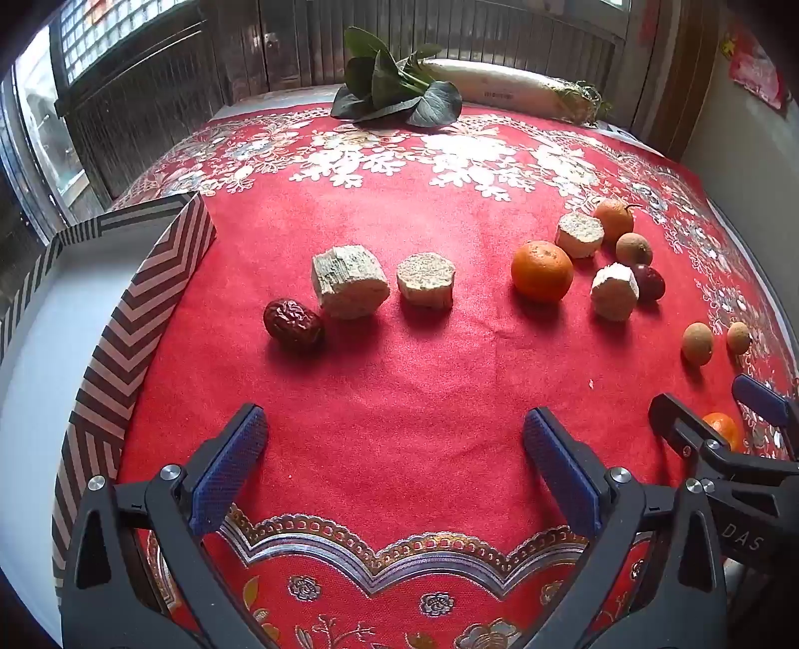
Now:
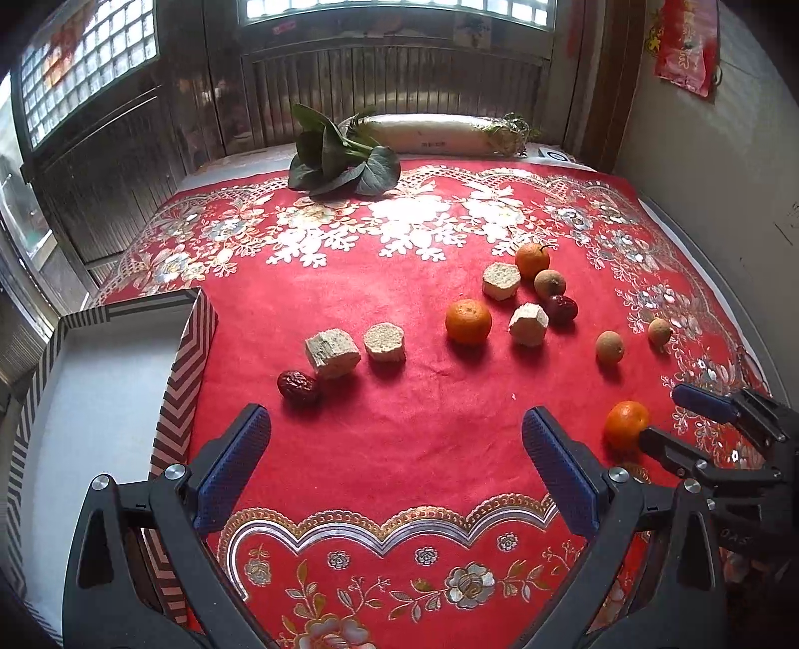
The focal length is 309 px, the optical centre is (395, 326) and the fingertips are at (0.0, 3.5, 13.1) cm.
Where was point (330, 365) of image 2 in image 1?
[342, 296]
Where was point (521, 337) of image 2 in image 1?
[603, 306]
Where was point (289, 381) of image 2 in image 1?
[279, 313]
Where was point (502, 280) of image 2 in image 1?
[582, 233]
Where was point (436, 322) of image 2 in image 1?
[497, 267]
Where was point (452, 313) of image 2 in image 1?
[523, 255]
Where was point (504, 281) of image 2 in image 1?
[584, 234]
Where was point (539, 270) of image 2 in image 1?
[623, 232]
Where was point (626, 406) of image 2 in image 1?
[719, 419]
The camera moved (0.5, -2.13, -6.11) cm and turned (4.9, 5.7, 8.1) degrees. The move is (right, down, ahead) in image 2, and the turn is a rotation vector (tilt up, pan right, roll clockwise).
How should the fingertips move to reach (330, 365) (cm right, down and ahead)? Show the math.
Match in image 1: (342, 296)
Lens distortion: small
With the camera's turn undone = (342, 296) rotated by (-4.9, -5.7, -8.1) degrees = (308, 332)
Shift in y = 332 − 365 = -33 px
Pixels from centre = 332 − 326 = 6 px
Depth = (focal length × move down − pixels from centre × move ahead) ÷ shift = (309 × (-2.13) − 6 × (-6.11)) ÷ (-33) = (-658.17 − (-36.66)) ÷ (-33) = -621.51 ÷ (-33) = 18.8 cm
Right of the camera ≈ -4.1 cm
Down from the camera ≈ 2.5 cm
From the fingertips = (right, down, depth) − fingertips = (-4.1, 2.5, 18.8) − (0.0, 3.5, 13.1) = (-4.1, -1.0, 5.7) cm
Would closing now pinch that exact spot? no
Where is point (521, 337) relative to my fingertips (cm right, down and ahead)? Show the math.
Match in image 1: (603, 306)
Lens distortion: too large to triangulate
Estimated depth ≈ 20.7 cm
Right of the camera ≈ 8.9 cm
Down from the camera ≈ 0.8 cm
From the fingertips = (right, down, depth) − fingertips = (8.9, 0.8, 20.7) − (0.0, 3.5, 13.1) = (8.9, -2.7, 7.6) cm
Would closing now pinch that exact spot? no
